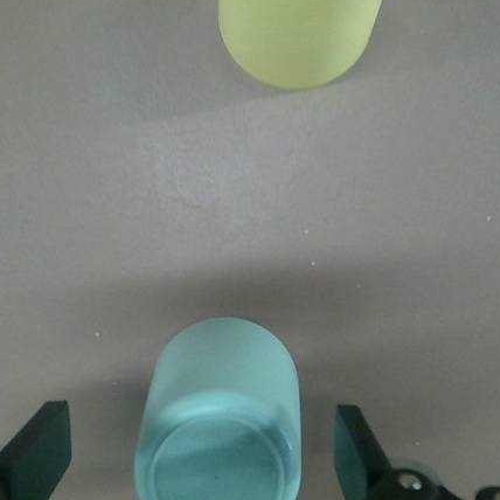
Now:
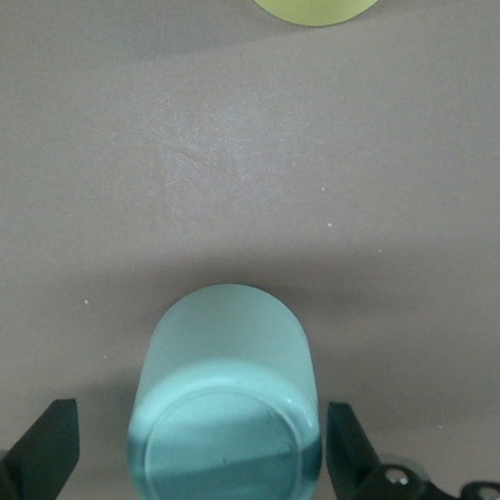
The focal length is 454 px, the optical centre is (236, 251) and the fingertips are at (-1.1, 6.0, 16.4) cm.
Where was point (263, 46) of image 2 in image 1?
[251, 107]
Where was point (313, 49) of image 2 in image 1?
[296, 109]
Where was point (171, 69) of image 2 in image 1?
[170, 129]
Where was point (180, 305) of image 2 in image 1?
[183, 336]
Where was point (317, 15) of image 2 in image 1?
[298, 80]
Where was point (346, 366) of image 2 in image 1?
[339, 372]
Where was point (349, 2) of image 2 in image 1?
[327, 68]
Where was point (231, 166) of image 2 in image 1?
[225, 212]
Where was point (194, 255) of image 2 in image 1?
[194, 290]
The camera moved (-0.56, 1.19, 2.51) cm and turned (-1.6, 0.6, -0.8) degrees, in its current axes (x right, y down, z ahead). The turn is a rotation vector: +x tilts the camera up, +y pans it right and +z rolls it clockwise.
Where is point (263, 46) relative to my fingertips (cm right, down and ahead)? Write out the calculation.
Same point in image 1: (251, 107)
Lens distortion: small
Without the rotation = (251, 107) rotated by (1.6, -0.6, 0.8) degrees = (248, 93)
Parallax in y = 93 − 46 = 47 px
Pixels from centre = 93 − 251 = -158 px
Depth = (focal length × move down − pixels from centre × move ahead) / parallax = (454 × 1.19 − (-158) × 2.51) / 47 = (540.26 − (-396.58)) / 47 = 936.84 / 47 = 19.9 cm
Right of the camera = (x − centre x) × depth / focal length = (263 − 236) × 19.9 / 454 = 1.2 cm
Down from the camera = (y − centre y) × depth / focal length = (46 − 251) × 19.9 / 454 = -9.0 cm
From the fingertips = (right, down, depth) − fingertips = (1.2, -9.0, 19.9) − (-1.1, 6.0, 16.4) = (2.3, -15.0, 3.5) cm
Would closing now pinch that exact spot? no
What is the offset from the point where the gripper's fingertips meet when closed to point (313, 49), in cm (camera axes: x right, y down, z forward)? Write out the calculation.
Same point in image 1: (296, 109)
Lens distortion: small
Without the rotation = (296, 109) rotated by (1.6, -0.6, 0.8) degrees = (294, 96)
Parallax in y = 96 − 49 = 47 px
Pixels from centre = 96 − 251 = -155 px
Depth = (focal length × move down − pixels from centre × move ahead) / parallax = (454 × 1.19 − (-155) × 2.51) / 47 = (540.26 − (-389.05)) / 47 = 929.31 / 47 = 19.8 cm
Right of the camera = (x − centre x) × depth / focal length = (313 − 236) × 19.8 / 454 = 3.4 cm
Down from the camera = (y − centre y) × depth / focal length = (49 − 251) × 19.8 / 454 = -8.8 cm
From the fingertips = (right, down, depth) − fingertips = (3.4, -8.8, 19.8) − (-1.1, 6.0, 16.4) = (4.5, -14.8, 3.4) cm
Would closing now pinch that exact spot? no
